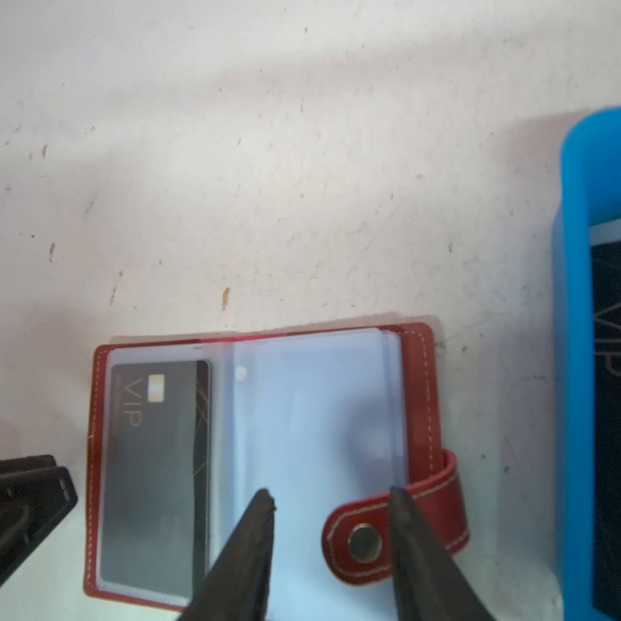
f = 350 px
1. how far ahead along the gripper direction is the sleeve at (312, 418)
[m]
0.039
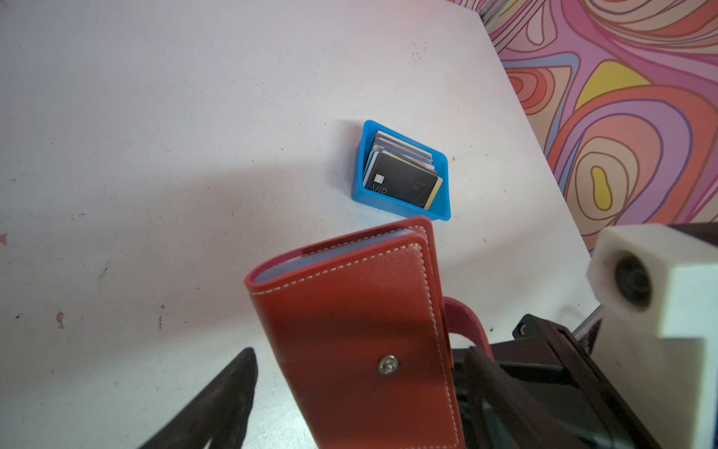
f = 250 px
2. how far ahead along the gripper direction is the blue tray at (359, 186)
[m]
0.196
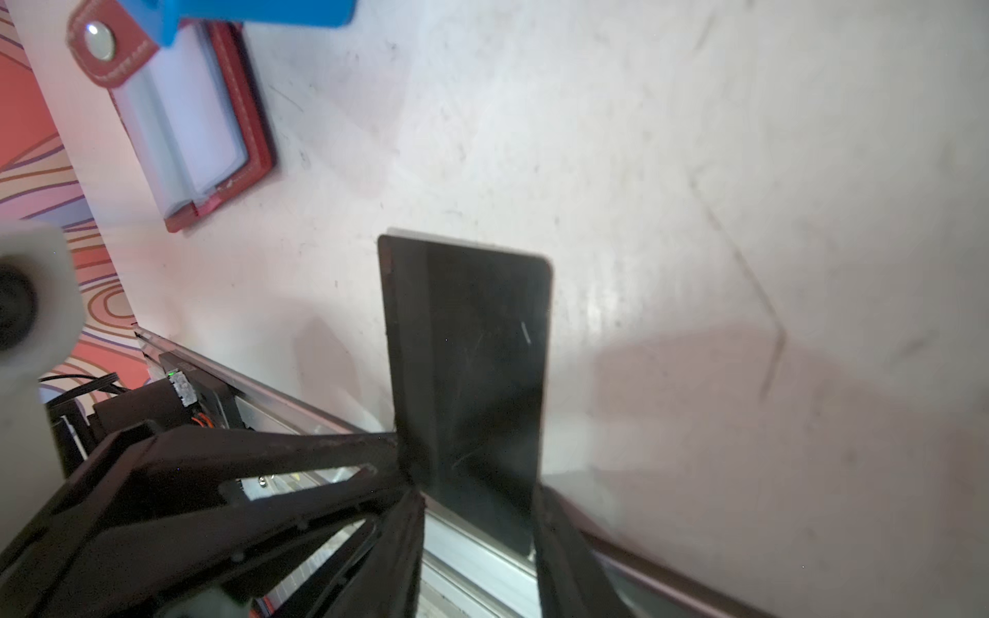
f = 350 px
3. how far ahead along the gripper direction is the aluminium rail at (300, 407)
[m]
0.082
